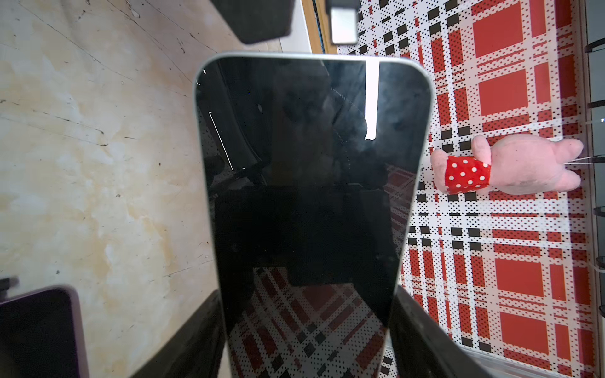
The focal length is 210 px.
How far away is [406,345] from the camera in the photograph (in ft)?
0.255

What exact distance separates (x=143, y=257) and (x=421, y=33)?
0.662m

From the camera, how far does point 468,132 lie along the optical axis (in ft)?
1.556

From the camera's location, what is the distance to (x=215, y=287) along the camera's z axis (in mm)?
265

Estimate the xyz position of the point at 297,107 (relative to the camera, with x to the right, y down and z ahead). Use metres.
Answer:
(-0.002, -0.024, 0.068)

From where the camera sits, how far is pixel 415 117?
6.9 centimetres

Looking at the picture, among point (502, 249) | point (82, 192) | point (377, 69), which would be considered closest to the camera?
point (377, 69)

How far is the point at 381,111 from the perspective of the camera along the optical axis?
6.9 cm

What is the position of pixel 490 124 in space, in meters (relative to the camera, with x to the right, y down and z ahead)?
(0.395, -0.121, 0.449)

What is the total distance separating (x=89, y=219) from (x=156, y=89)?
0.446 feet

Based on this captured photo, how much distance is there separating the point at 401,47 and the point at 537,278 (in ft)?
1.844

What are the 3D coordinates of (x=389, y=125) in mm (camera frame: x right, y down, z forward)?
(28, -18, 70)

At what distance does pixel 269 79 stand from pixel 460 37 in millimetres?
591

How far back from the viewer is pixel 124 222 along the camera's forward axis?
199 millimetres

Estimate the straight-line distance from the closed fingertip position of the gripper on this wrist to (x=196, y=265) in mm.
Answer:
204

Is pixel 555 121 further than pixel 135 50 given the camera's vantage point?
Yes

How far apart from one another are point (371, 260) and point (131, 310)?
236mm

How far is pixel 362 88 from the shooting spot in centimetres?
6.8

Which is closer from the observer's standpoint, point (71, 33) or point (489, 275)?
point (71, 33)

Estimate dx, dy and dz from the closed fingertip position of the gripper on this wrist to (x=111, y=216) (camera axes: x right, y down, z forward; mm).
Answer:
(-177, -25, 97)

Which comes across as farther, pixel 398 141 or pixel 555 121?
pixel 555 121

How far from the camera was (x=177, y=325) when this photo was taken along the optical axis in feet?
0.747

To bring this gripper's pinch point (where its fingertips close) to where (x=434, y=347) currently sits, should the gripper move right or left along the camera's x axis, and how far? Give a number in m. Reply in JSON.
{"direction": "right", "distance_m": 0.037}

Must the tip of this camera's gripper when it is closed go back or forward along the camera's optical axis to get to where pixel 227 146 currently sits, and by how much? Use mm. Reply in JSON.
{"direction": "back", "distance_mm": 25}

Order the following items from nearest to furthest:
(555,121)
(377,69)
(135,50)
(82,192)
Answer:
(377,69) → (82,192) → (135,50) → (555,121)

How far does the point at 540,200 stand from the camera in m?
0.417

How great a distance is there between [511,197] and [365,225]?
0.552 m
